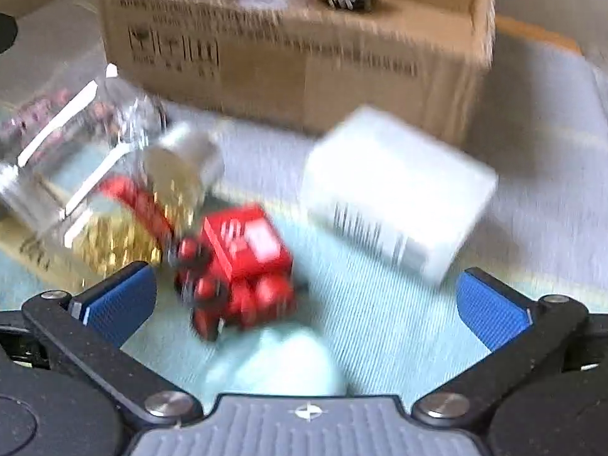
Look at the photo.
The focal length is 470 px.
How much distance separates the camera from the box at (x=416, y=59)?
About 23.8 cm from the camera.

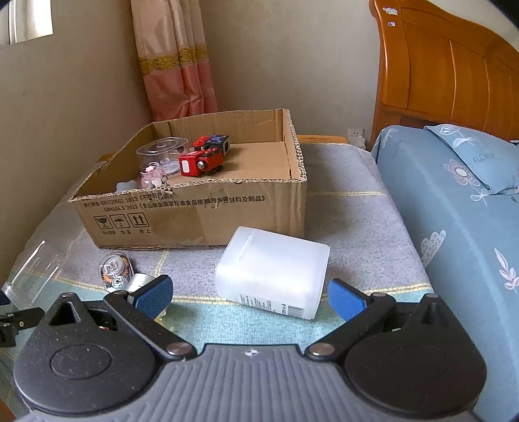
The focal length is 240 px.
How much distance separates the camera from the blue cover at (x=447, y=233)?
About 44.1 cm from the camera.

